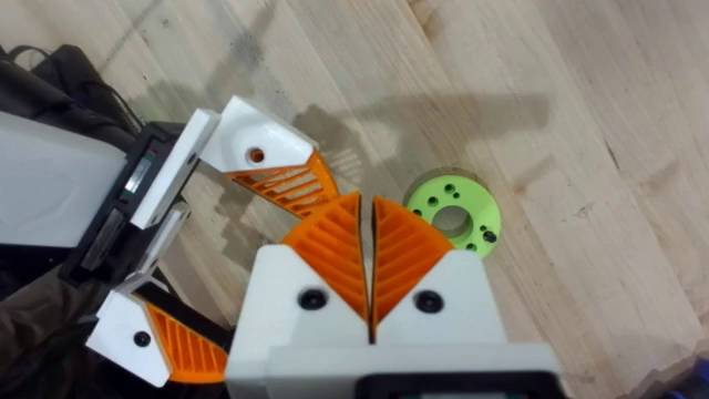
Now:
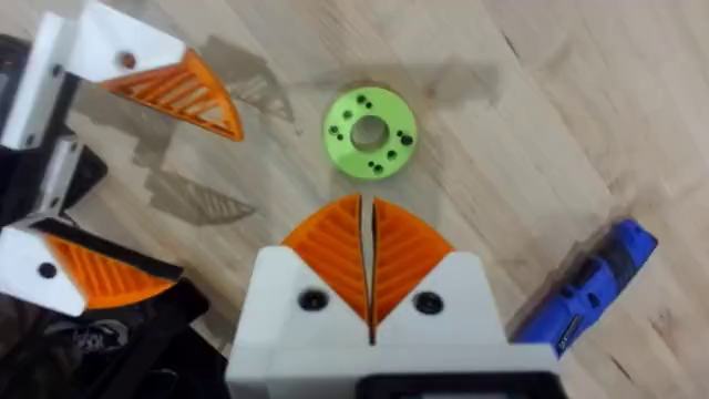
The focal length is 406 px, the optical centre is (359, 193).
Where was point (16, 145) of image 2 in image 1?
[144, 224]
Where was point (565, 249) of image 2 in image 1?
[639, 376]
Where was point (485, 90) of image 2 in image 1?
[577, 196]
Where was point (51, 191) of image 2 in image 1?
[154, 254]
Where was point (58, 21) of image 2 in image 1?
[204, 119]
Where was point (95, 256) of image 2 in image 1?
[187, 331]
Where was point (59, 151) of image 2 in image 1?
[169, 219]
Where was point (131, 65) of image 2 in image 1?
[258, 160]
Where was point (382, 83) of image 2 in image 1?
[471, 174]
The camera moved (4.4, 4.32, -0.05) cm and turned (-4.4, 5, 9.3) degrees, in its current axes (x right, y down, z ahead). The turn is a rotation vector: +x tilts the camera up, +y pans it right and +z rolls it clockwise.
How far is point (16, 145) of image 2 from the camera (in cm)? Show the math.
In image 1: (144, 224)
Lens distortion: small
Without the rotation = (144, 224) rotated by (4.4, -5, -9.3) degrees = (104, 232)
Disparity in x = 104 - 16 = 88 px
Pixels from centre = 104 - 359 = -255 px
Depth = (focal length * move right - pixels from centre * move ahead) / disparity = (406 * 4.4 - (-255) * (-0.05)) / 88 = (1786.4 - 12.75) / 88 = 1773.65 / 88 = 20.2 cm
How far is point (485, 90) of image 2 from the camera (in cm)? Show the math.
In image 1: (577, 196)
Lens distortion: small
Without the rotation = (577, 196) rotated by (4.4, -5, -9.3) degrees = (530, 134)
Disparity in x = 530 - 485 = 45 px
Pixels from centre = 530 - 359 = 171 px
Depth = (focal length * move right - pixels from centre * move ahead) / disparity = (406 * 4.4 - 171 * (-0.05)) / 45 = (1786.4 - (-8.55)) / 45 = 1794.95 / 45 = 39.9 cm
